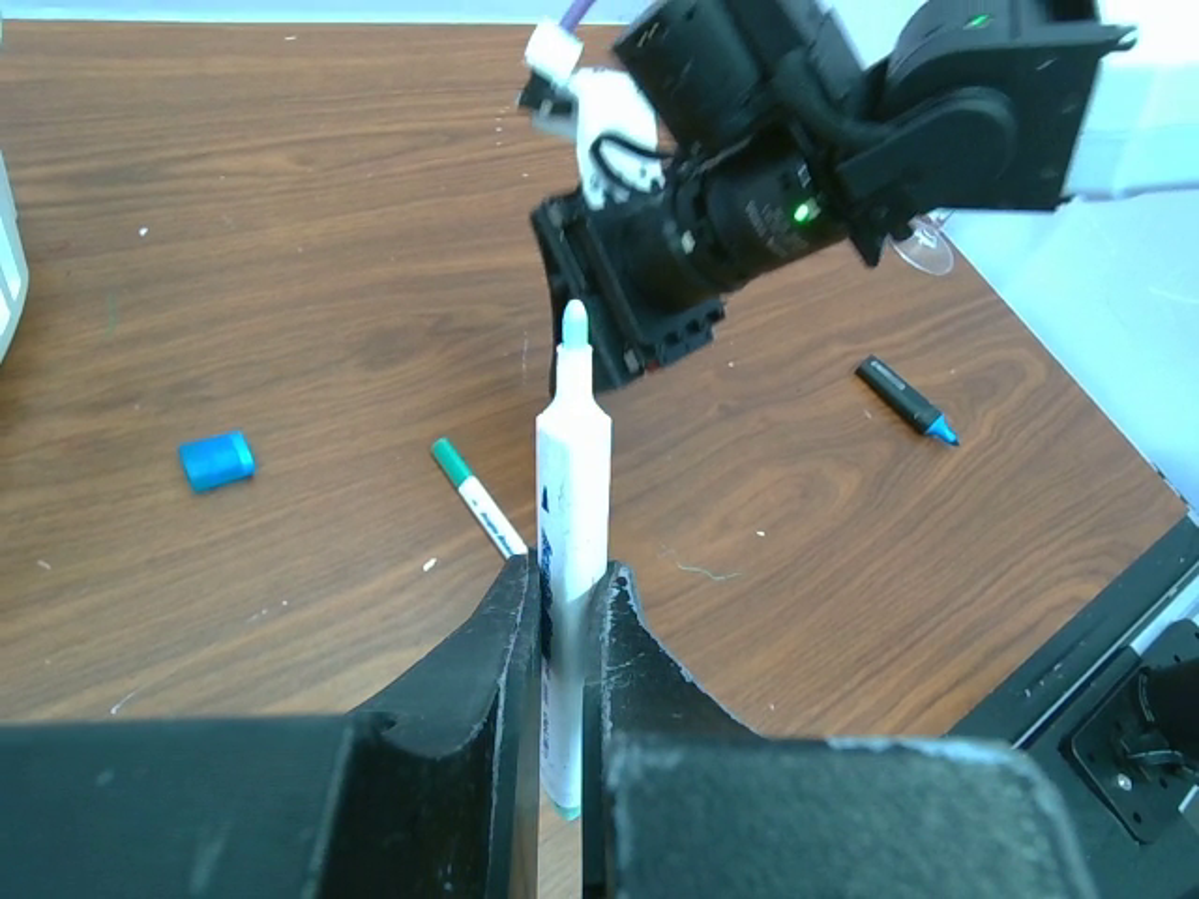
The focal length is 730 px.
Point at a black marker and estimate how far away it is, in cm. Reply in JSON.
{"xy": [926, 420], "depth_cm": 57.1}
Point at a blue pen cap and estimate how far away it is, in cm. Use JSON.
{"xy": [218, 459], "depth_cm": 36.6}
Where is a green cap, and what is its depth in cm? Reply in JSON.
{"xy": [446, 457], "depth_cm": 41.9}
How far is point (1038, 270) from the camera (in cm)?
75.8
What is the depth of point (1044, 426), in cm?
64.6
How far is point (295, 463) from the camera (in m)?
0.395
